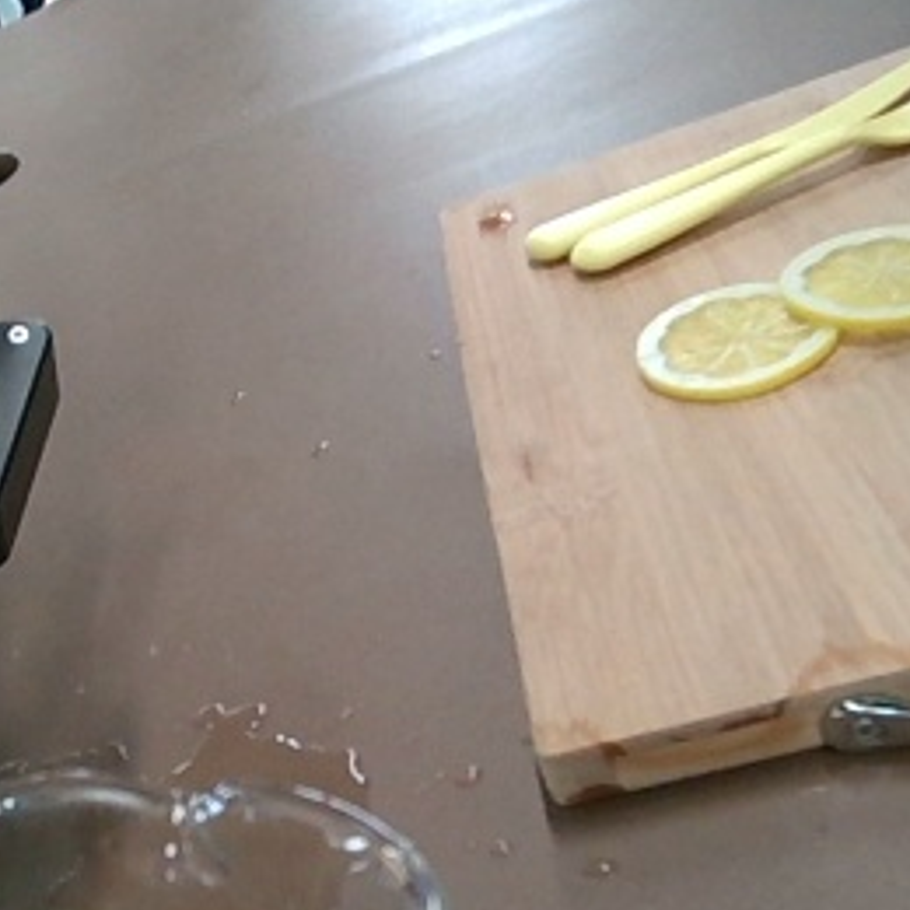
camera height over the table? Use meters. Approximately 0.230 metres
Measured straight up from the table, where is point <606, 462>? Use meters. Approximately 0.018 metres
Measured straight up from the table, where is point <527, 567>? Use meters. Approximately 0.018 metres
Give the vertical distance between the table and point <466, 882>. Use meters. Approximately 0.000 metres
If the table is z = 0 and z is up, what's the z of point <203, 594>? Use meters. Approximately 0.000 metres
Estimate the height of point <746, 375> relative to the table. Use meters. Approximately 0.021 metres
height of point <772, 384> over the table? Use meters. Approximately 0.020 metres
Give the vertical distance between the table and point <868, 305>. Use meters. Approximately 0.024 metres
